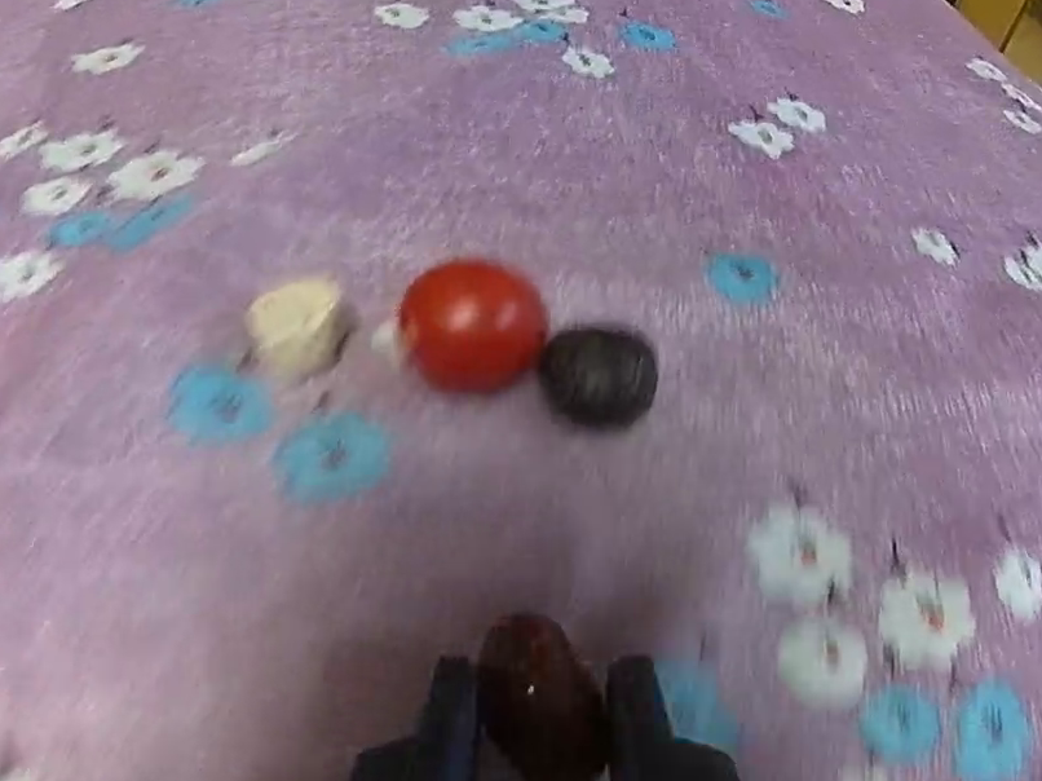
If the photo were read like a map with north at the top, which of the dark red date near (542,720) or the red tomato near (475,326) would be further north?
The red tomato
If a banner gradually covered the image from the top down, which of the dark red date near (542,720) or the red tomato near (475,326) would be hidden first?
The red tomato
